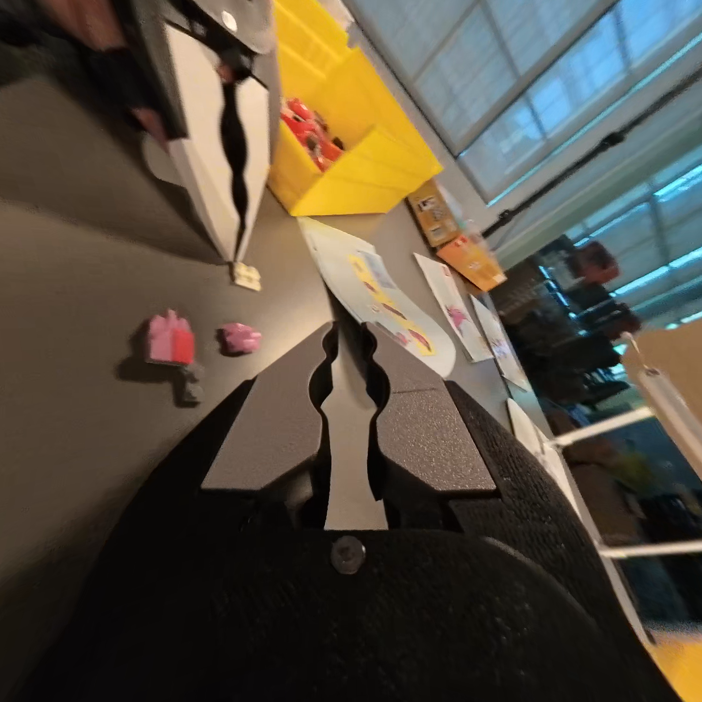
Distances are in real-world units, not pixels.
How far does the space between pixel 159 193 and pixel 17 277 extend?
0.313ft

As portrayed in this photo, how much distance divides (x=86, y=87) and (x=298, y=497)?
266 millimetres

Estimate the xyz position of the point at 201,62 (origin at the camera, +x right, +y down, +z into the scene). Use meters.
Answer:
(-0.071, -0.137, 0.140)

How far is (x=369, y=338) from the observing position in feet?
0.395

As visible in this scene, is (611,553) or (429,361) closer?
(429,361)

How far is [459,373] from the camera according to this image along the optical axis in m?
0.377

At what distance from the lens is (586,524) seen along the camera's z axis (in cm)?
43.8

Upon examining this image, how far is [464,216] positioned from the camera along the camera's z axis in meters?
0.678

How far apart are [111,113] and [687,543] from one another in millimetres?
618

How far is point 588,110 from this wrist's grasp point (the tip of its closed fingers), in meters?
4.061

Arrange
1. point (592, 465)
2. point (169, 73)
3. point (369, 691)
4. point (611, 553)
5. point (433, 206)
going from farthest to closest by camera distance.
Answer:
point (592, 465) → point (433, 206) → point (611, 553) → point (169, 73) → point (369, 691)

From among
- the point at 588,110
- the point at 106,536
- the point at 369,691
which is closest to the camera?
the point at 369,691

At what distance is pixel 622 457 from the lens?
3.957 metres

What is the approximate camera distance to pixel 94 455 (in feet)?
0.339

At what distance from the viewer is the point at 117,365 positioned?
0.397 feet

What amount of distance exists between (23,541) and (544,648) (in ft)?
0.424

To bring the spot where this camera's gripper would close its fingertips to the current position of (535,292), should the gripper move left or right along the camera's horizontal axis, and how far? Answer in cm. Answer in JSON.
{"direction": "right", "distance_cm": 224.2}

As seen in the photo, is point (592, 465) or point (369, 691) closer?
point (369, 691)

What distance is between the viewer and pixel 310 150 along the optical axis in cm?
35.9

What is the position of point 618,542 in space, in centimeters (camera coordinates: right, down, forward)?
(192.0, 137.4, 211.8)

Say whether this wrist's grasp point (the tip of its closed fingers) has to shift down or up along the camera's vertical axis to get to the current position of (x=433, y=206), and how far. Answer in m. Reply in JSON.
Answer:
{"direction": "up", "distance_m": 0.276}

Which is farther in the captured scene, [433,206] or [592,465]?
[592,465]

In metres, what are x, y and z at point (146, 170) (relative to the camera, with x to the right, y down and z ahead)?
(-0.125, -0.111, 0.181)

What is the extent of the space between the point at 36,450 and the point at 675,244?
612.2 centimetres

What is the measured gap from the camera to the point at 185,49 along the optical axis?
13.4cm

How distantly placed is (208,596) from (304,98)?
1.826 feet

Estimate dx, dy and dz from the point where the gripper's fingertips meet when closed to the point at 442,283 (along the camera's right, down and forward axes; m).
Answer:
(0.161, -0.105, 0.360)
